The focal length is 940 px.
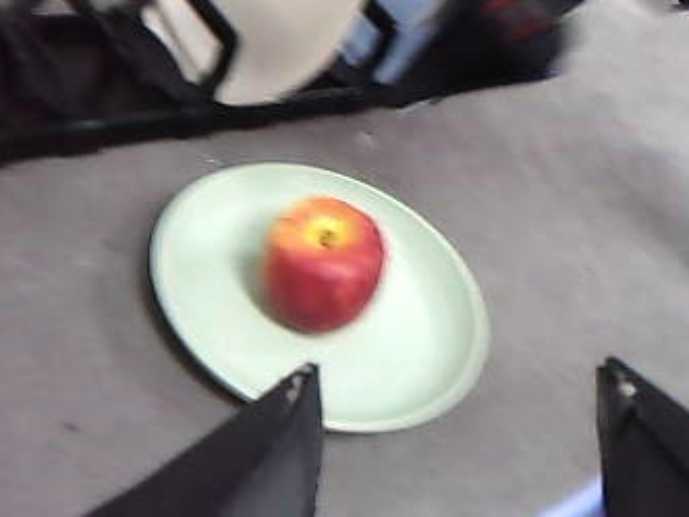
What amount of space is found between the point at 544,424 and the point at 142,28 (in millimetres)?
381

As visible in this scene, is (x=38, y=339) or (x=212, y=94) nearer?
(x=38, y=339)

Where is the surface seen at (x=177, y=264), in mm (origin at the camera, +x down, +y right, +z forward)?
(3, -93, 546)

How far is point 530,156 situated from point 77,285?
394 millimetres

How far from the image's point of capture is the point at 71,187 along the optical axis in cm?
57.9

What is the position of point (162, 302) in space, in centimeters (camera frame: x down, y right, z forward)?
(2.2, -9.4, 51.2)

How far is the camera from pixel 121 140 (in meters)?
0.611

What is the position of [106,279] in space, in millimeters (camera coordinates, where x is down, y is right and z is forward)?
(11, -129, 542)

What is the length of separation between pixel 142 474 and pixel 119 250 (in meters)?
0.142

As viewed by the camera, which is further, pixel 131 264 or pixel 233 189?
pixel 233 189

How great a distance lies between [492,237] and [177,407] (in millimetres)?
279

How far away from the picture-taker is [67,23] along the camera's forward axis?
65.1 cm

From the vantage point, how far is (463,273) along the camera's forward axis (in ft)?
1.992

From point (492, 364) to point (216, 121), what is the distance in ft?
0.807

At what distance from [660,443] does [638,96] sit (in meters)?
0.874

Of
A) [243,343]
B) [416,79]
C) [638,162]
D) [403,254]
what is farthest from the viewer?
[638,162]

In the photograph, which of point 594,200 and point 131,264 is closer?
point 131,264

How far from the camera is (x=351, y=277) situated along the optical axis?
20.40 inches

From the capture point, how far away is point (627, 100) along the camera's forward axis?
0.899 metres

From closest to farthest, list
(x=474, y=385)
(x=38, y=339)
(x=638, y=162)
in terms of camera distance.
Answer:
(x=38, y=339) < (x=474, y=385) < (x=638, y=162)

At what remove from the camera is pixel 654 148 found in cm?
85.4

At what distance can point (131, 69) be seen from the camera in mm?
653

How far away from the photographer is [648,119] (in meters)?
0.888
